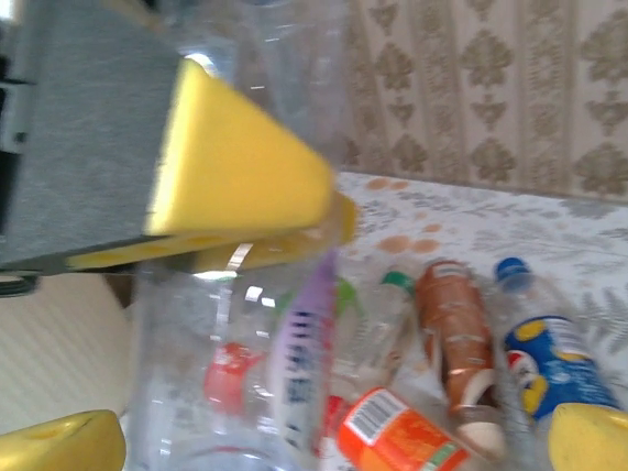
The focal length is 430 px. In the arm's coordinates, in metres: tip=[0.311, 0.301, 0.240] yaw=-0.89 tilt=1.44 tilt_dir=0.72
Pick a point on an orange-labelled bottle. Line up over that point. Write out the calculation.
Orange-labelled bottle: at (399, 451)
Spot straight below the gripper: below the image
Offset right in the image ≈ -0.003 m
Offset up in the image ≈ 0.096 m
Image right, in the arm's axes = (cos(yaw), sin(yaw)) = (cos(-0.89), sin(-0.89)) = (0.629, -0.777)
Image up, in the arm's axes = (-sin(yaw), cos(yaw)) = (0.777, 0.629)
Move = offset right × image right + offset up × image up = -0.003 × (0.629, -0.777) + 0.096 × (0.777, 0.629) = (0.073, 0.063) m
New position = tip + move = (0.311, 0.301) + (0.073, 0.063) = (0.384, 0.364) m
Length of the move = √(0.073² + 0.063²) = 0.096 m
Lined up already (within 0.02 m)? 0.096 ≥ 0.02, so no
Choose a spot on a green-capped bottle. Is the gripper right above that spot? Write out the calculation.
Green-capped bottle: at (383, 319)
Spot straight below the gripper: below the image
Offset right in the image ≈ -0.001 m
Offset up in the image ≈ 0.234 m
Image right, in the arm's axes = (cos(yaw), sin(yaw)) = (cos(-0.89), sin(-0.89)) = (0.629, -0.777)
Image up, in the arm's axes = (-sin(yaw), cos(yaw)) = (0.777, 0.629)
Move = offset right × image right + offset up × image up = -0.001 × (0.629, -0.777) + 0.234 × (0.777, 0.629) = (0.181, 0.148) m
New position = tip + move = (0.311, 0.301) + (0.181, 0.148) = (0.492, 0.449) m
Length of the move = √(0.181² + 0.148²) = 0.234 m
Lined up (within 0.02 m)? 0.234 ≥ 0.02, so no
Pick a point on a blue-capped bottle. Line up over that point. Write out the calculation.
Blue-capped bottle: at (542, 352)
Spot straight below the gripper: below the image
Offset right in the image ≈ 0.102 m
Offset up in the image ≈ 0.149 m
Image right, in the arm's axes = (cos(yaw), sin(yaw)) = (cos(-0.89), sin(-0.89)) = (0.629, -0.777)
Image up, in the arm's axes = (-sin(yaw), cos(yaw)) = (0.777, 0.629)
Move = offset right × image right + offset up × image up = 0.102 × (0.629, -0.777) + 0.149 × (0.777, 0.629) = (0.180, 0.014) m
New position = tip + move = (0.311, 0.301) + (0.180, 0.014) = (0.491, 0.315) m
Length of the move = √(0.180² + 0.014²) = 0.181 m
Lined up already (within 0.02 m)? 0.181 ≥ 0.02, so no
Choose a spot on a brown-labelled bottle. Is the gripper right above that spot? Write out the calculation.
Brown-labelled bottle: at (454, 341)
Spot straight below the gripper: below the image
Offset right in the image ≈ 0.050 m
Offset up in the image ≈ 0.182 m
Image right, in the arm's axes = (cos(yaw), sin(yaw)) = (cos(-0.89), sin(-0.89)) = (0.629, -0.777)
Image up, in the arm's axes = (-sin(yaw), cos(yaw)) = (0.777, 0.629)
Move = offset right × image right + offset up × image up = 0.050 × (0.629, -0.777) + 0.182 × (0.777, 0.629) = (0.173, 0.076) m
New position = tip + move = (0.311, 0.301) + (0.173, 0.076) = (0.484, 0.377) m
Length of the move = √(0.173² + 0.076²) = 0.189 m
Lined up (within 0.02 m)? 0.189 ≥ 0.02, so no
